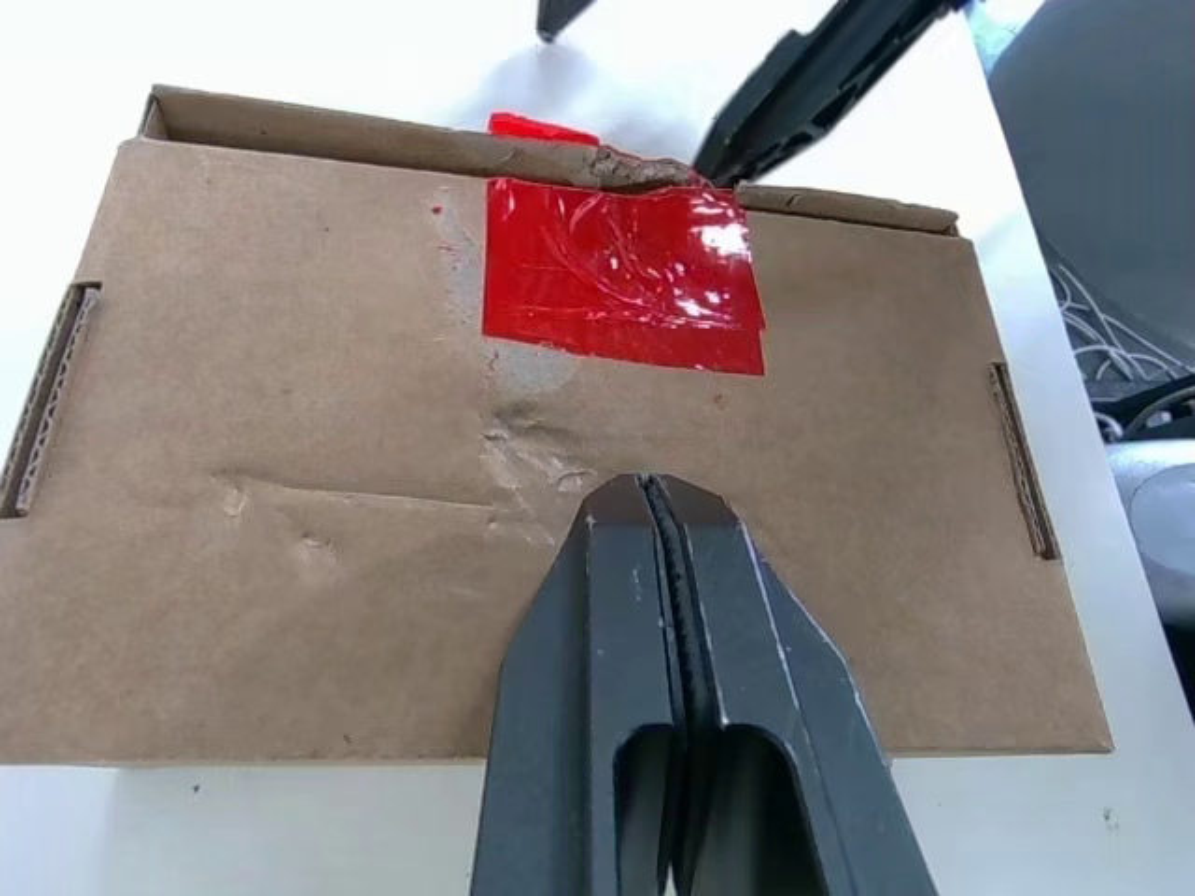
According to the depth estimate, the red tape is 12 cm from the camera.
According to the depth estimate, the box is 10 cm from the camera.
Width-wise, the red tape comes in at 5 cm.
